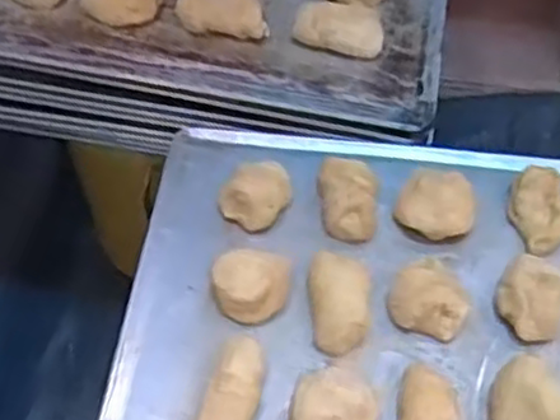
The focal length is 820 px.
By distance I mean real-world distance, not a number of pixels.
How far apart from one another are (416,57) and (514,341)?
232 millimetres

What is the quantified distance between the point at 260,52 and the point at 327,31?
2.11 inches

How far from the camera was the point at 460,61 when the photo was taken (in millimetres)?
1139

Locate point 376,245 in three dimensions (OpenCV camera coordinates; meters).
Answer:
(0.065, 0.024, 0.549)

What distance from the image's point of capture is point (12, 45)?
0.59 m

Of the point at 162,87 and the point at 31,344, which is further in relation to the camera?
the point at 31,344

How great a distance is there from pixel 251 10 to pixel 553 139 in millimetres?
654

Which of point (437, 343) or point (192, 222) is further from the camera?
point (192, 222)

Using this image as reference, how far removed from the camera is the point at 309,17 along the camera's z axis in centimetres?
60.6

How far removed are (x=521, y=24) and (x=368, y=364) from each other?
0.76 m

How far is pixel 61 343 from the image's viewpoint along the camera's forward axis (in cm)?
94.1

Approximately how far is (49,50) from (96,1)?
50mm

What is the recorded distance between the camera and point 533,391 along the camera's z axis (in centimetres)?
44.8

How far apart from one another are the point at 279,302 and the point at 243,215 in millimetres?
71

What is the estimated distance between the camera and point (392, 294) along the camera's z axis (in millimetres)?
519

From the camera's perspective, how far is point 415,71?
0.61 meters

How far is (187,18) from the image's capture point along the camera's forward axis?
24.08 inches

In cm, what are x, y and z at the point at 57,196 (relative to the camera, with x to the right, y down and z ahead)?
(-27.2, -1.6, 100.9)

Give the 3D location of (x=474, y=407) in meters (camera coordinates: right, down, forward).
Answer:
(0.116, 0.119, 0.481)

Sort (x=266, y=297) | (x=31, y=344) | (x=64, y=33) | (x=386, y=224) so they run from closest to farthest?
(x=266, y=297)
(x=386, y=224)
(x=64, y=33)
(x=31, y=344)

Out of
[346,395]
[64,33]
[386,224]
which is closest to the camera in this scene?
[346,395]

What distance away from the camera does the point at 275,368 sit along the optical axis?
494 millimetres
